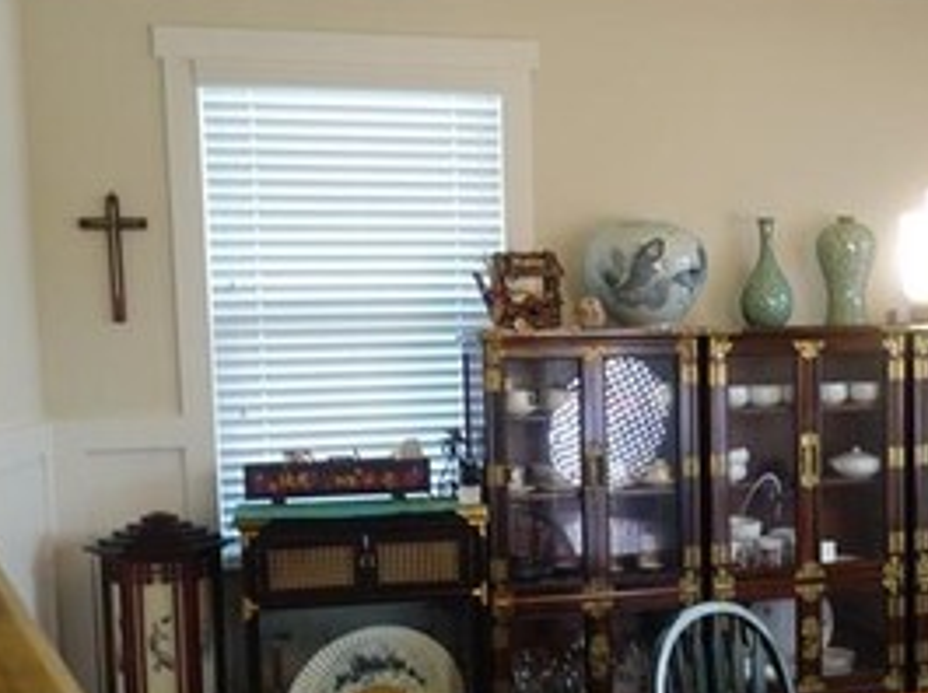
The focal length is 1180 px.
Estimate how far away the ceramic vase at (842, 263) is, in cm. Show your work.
Endpoints: (845, 214), (845, 326)
Physical span ≈ 36.2 cm
Apparent span = 326 − 214 = 112 px
Depth = focal length × physical span / apparent span = 1180 × 36.2 / 112 = 381.4 cm
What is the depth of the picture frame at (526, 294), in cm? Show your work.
Endpoints: (479, 289), (563, 289)
Physical span ≈ 24.6 cm
Apparent span = 563 − 479 = 84 px
Depth = focal length × physical span / apparent span = 1180 × 24.6 / 84 = 345.6 cm
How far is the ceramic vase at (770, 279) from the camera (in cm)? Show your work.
Endpoints: (766, 215), (766, 330)
Physical span ≈ 36.0 cm
Apparent span = 330 − 215 = 115 px
Depth = focal length × physical span / apparent span = 1180 × 36.0 / 115 = 369.4 cm
